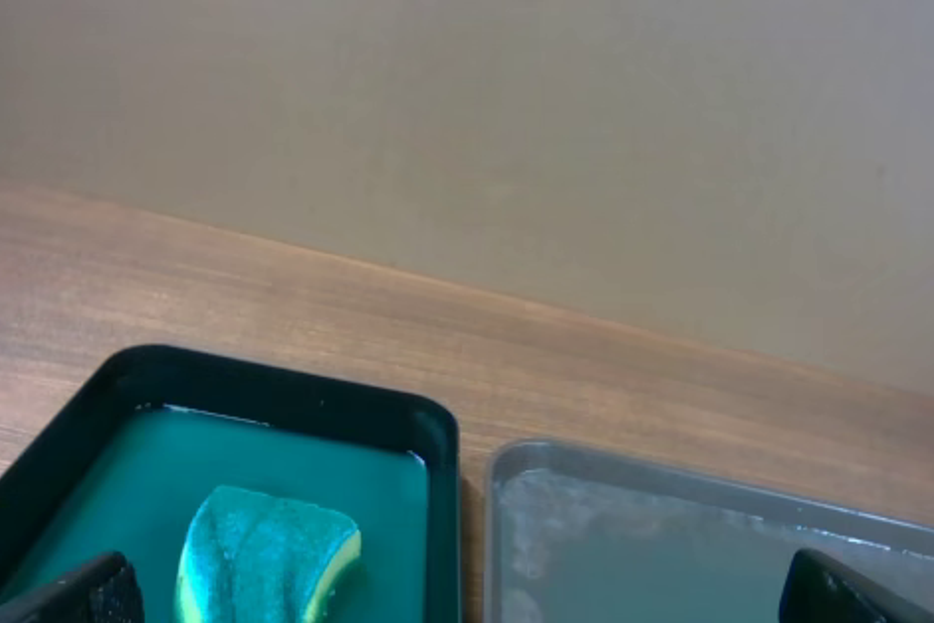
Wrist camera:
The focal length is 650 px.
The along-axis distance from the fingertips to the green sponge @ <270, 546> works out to 13 cm.
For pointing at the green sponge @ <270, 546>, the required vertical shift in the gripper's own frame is down.
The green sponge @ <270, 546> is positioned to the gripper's left.
